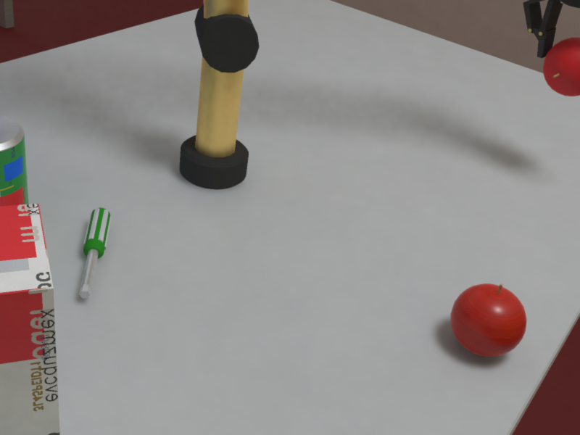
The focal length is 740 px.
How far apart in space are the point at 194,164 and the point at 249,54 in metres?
0.14

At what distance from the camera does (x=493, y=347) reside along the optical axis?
2.116 feet

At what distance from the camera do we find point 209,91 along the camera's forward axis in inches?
31.49

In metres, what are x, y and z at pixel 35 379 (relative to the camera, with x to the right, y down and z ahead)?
(-0.155, 0.099, 0.451)

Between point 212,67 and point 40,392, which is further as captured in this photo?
point 212,67

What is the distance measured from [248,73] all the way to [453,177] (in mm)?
376

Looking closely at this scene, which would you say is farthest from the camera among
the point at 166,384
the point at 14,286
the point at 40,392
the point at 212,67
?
the point at 212,67

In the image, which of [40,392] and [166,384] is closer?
[40,392]

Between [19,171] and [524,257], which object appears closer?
[19,171]

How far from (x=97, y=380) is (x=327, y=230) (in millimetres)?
318

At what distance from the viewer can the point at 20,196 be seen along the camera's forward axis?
27.45 inches

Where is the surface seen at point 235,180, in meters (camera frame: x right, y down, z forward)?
(-0.062, -0.043, 0.852)

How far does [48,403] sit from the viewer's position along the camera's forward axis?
466mm

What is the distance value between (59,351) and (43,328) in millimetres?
187

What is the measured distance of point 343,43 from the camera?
1.32 m

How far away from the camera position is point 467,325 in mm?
649

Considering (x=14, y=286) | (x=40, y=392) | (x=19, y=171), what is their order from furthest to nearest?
(x=19, y=171) > (x=40, y=392) > (x=14, y=286)

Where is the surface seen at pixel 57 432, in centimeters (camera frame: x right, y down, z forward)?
(-15.2, 14.0, 48.3)

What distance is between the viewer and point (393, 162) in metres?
0.97

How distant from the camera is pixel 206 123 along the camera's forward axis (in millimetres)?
820

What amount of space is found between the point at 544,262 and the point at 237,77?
394mm

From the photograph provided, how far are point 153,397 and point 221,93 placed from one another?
1.155 feet

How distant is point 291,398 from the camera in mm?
600
